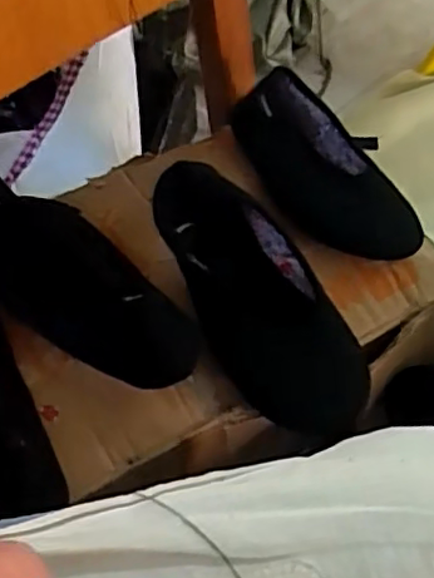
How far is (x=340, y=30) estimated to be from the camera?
49.78 inches

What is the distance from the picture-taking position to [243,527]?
0.357 meters

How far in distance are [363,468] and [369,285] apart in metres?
0.265

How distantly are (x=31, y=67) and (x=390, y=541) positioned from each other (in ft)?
1.454

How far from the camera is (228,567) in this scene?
34.5 centimetres

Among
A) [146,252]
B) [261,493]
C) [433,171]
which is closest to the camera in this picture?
[261,493]

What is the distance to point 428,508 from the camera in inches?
13.95

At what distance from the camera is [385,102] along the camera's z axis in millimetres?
1202

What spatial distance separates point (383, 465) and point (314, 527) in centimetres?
5.8

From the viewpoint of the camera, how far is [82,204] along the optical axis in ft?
2.387

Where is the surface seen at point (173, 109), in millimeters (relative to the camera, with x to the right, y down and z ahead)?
(-64, -270, 1083)

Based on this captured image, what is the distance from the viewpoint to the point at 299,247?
612mm

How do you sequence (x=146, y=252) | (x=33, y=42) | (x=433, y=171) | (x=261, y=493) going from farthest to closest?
(x=433, y=171), (x=146, y=252), (x=33, y=42), (x=261, y=493)

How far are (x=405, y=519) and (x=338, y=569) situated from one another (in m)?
0.041

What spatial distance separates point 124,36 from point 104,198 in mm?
371

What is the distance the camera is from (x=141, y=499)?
0.388 meters

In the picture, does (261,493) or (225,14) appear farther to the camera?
(225,14)

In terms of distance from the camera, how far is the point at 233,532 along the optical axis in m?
0.356

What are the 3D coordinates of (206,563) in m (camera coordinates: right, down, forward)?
(-0.005, 0.130, 0.348)

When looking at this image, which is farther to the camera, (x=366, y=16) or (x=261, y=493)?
(x=366, y=16)

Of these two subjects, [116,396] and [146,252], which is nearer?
[116,396]

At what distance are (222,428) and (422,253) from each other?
241mm

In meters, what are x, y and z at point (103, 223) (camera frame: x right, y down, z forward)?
(-0.108, -0.063, 0.697)
